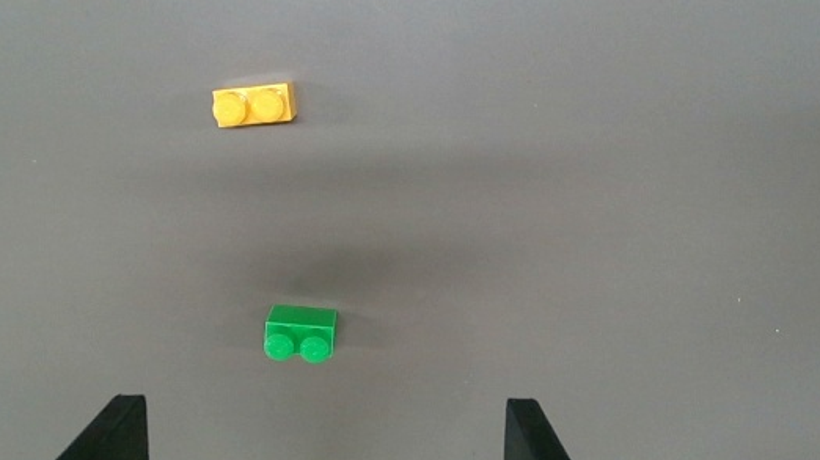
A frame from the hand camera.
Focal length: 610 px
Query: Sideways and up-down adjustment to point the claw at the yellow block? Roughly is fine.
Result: Move 7 cm to the left and 10 cm up.
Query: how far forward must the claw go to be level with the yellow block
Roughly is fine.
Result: About 35 cm along the axis.
